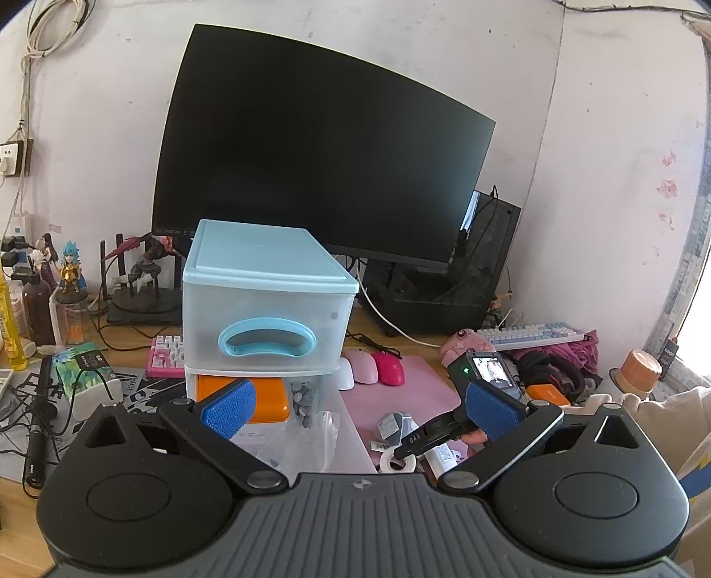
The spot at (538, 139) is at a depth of 997 millimeters.
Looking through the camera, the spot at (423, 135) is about 540 millimeters away.
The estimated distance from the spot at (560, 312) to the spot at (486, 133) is 680 millimeters.
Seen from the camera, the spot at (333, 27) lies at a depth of 623 millimeters.
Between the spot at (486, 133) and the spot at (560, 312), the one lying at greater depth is the spot at (560, 312).
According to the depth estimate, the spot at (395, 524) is 47 millimeters from the camera.
